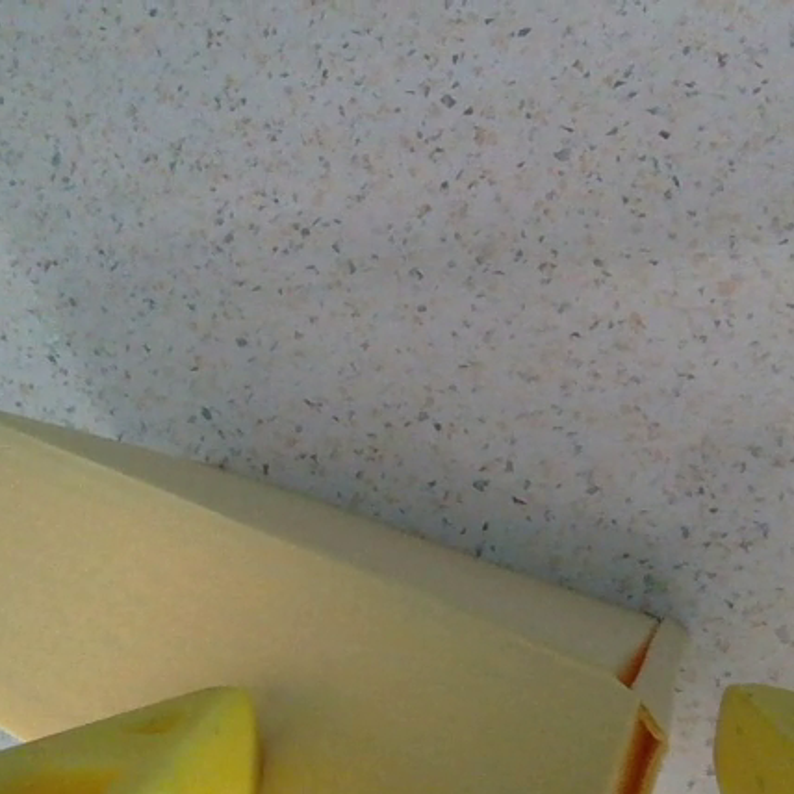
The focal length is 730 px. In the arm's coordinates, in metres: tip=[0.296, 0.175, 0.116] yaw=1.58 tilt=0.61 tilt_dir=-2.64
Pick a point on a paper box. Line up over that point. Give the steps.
Paper box: at (464, 715)
Going straight down, the gripper lands at: (487, 719)
Gap right in the image ≈ -0.003 m
Gap up in the image ≈ 0.000 m
Image right, in the arm's axes = (cos(yaw), sin(yaw)) = (cos(1.58), sin(1.58)) = (-0.009, 1.000)
Image up, in the arm's axes = (-sin(yaw), cos(yaw)) = (-1.000, -0.009)
Move = gap right · image right + gap up · image up = -0.003 · (-0.009, 1.000) + 0.000 · (-1.000, -0.009) = (0.000, -0.003) m
Target = tip + move = (0.296, 0.175) + (0.000, -0.003) = (0.296, 0.172) m
Length of the move = √(0.000² + (-0.003)²) = 0.003 m
Lined up before moving (within 0.02 m)? 0.003 < 0.02, so yes
